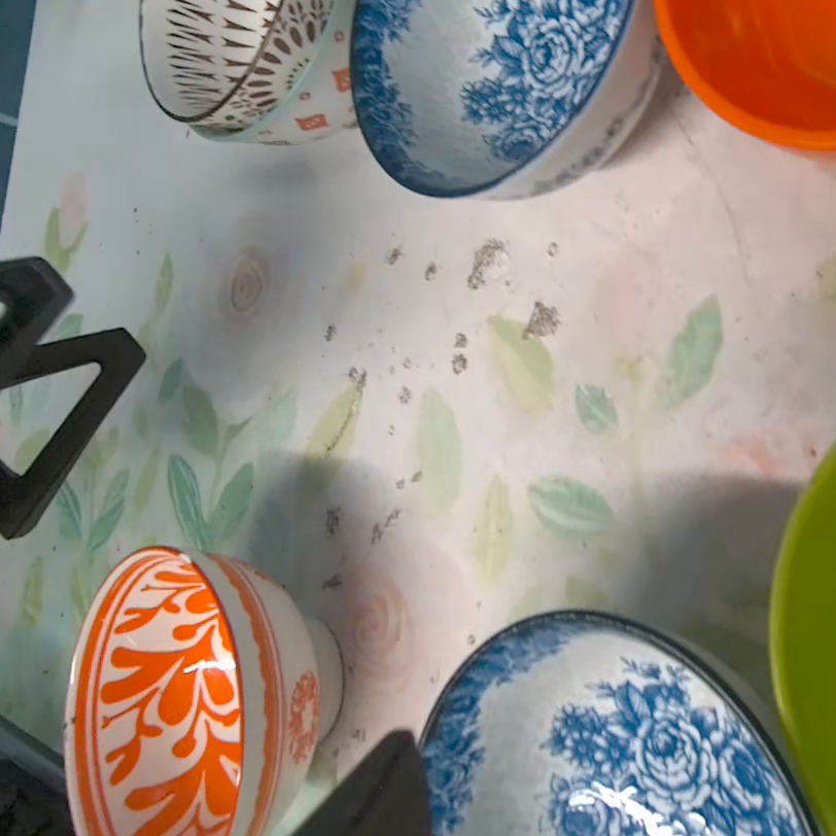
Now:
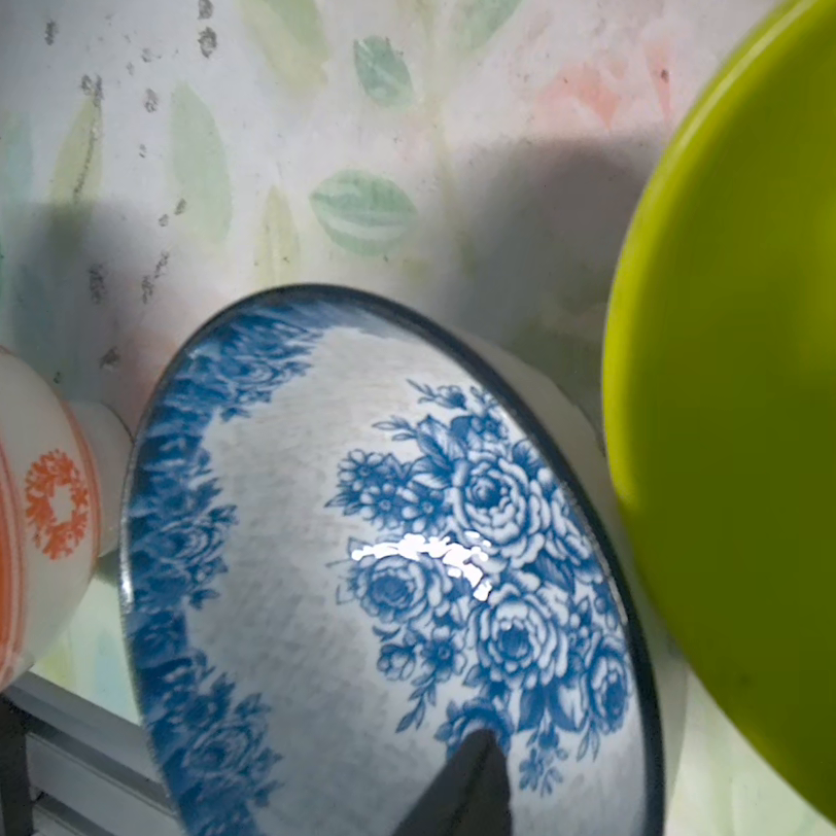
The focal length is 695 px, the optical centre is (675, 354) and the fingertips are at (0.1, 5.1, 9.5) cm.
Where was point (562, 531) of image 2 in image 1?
[727, 784]
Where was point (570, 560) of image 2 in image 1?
[733, 809]
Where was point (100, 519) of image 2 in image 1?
[319, 727]
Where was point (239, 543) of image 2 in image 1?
[482, 777]
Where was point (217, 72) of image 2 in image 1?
[463, 385]
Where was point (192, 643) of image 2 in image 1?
out of view
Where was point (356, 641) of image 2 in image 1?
out of view
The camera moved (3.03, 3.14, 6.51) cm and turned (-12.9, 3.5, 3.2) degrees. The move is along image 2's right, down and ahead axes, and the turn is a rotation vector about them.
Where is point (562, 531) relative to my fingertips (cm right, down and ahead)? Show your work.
Same point in image 1: (727, 784)
Lens distortion: small
Without the rotation = (727, 784) rotated by (12.9, -3.5, -3.2) degrees = (699, 588)
Parallax in x = 699 − 562 = 137 px
Pixels from centre = 699 − 675 = 24 px
Depth = (focal length × move right − pixels from centre × move ahead) / parallax = (695 × 3.03 − 24 × 6.51) / 137 = (2105.85 − 156.24) / 137 = 1949.61 / 137 = 14.2 cm
Right of the camera ≈ -2.3 cm
Down from the camera ≈ 3.4 cm
Offset = (right, down, depth) − fingertips = (-2.3, 3.4, 14.2) − (0.1, 5.1, 9.5) = (-2.4, -1.7, 4.7) cm
Between the fingers? no
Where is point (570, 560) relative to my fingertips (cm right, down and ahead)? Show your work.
Same point in image 1: (733, 809)
Lens distortion: small
Without the rotation = (733, 809) rotated by (12.9, -3.5, -3.2) degrees = (705, 608)
Parallax in x = 705 − 570 = 135 px
Pixels from centre = 705 − 675 = 30 px
Depth = (focal length × move right − pixels from centre × move ahead) / parallax = (695 × 3.03 − 30 × 6.51) / 135 = (2105.85 − 195.3) / 135 = 1910.55 / 135 = 14.2 cm
Right of the camera ≈ -2.1 cm
Down from the camera ≈ 3.9 cm
Offset = (right, down, depth) − fingertips = (-2.1, 3.9, 14.2) − (0.1, 5.1, 9.5) = (-2.2, -1.2, 4.7) cm
Between the fingers? no
